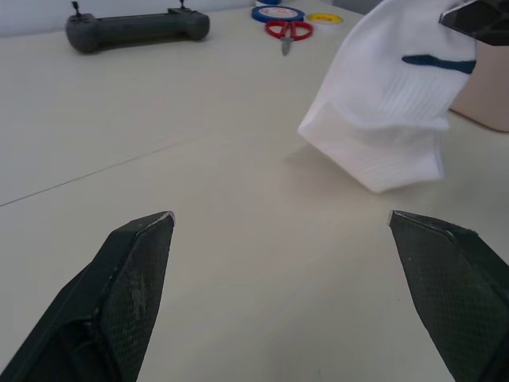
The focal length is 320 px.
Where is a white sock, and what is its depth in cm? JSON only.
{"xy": [375, 117], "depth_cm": 21.8}
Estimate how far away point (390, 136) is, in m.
0.223
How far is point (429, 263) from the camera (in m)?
0.079
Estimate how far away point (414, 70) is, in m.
0.208
